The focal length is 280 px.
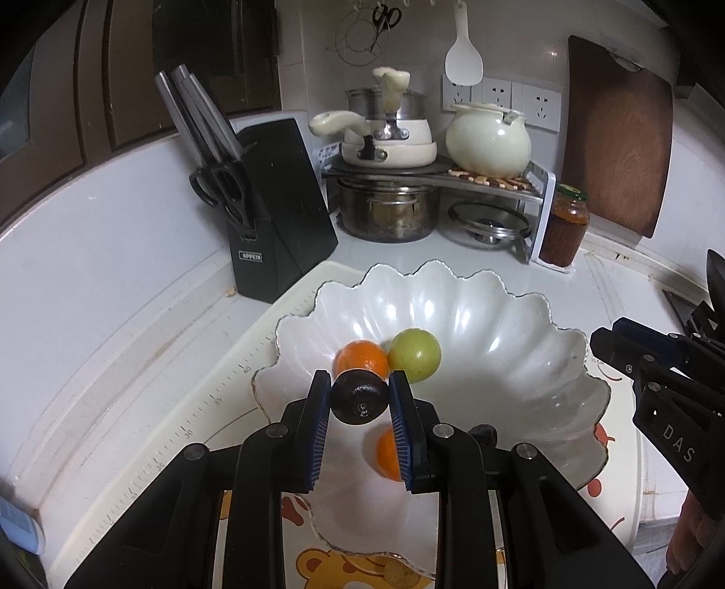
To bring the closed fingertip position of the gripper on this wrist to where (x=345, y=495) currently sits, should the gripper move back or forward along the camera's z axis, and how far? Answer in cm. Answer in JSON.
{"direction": "forward", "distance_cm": 3.0}

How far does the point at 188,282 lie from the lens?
33.6 cm

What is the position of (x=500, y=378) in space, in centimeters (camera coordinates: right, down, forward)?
(14.1, 7.1, 24.8)

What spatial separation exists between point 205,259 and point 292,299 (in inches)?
6.00

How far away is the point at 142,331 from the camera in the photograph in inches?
10.83

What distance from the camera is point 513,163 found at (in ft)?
1.21

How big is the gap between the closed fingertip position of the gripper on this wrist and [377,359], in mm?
103

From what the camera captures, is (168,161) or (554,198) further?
(554,198)

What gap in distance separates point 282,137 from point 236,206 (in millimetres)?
99

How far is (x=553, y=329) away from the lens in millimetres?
228

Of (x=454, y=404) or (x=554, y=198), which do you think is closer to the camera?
(x=454, y=404)

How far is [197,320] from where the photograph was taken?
0.35 m

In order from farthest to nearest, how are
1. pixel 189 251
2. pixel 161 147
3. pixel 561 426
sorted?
pixel 189 251
pixel 161 147
pixel 561 426

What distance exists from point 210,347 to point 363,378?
0.894 ft

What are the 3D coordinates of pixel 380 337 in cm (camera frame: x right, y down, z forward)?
(2.2, 3.1, 28.7)

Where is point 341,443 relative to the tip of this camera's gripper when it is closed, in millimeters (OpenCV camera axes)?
(-14, 75, 76)

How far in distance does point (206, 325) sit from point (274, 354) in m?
0.13

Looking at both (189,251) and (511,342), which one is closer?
(511,342)

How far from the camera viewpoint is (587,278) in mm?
393

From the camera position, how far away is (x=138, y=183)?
226 mm

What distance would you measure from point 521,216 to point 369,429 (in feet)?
1.62

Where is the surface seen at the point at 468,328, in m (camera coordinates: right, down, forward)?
(0.120, 0.023, 0.289)

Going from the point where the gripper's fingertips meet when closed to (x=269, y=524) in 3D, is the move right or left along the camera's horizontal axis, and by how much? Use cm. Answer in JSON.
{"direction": "left", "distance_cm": 1.8}

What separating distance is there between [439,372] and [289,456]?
220mm

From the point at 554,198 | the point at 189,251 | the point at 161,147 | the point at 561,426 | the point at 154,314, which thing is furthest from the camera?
the point at 554,198

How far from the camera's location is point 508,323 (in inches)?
10.54

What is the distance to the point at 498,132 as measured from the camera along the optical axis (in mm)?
339
